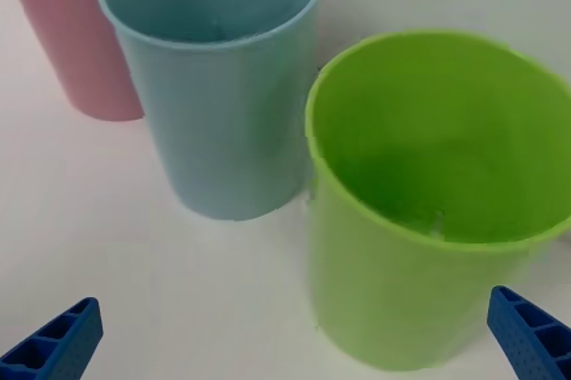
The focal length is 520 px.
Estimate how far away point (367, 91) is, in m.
0.369
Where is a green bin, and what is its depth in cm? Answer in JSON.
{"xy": [425, 176], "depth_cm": 45.3}
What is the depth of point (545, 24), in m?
0.401
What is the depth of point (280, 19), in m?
0.475
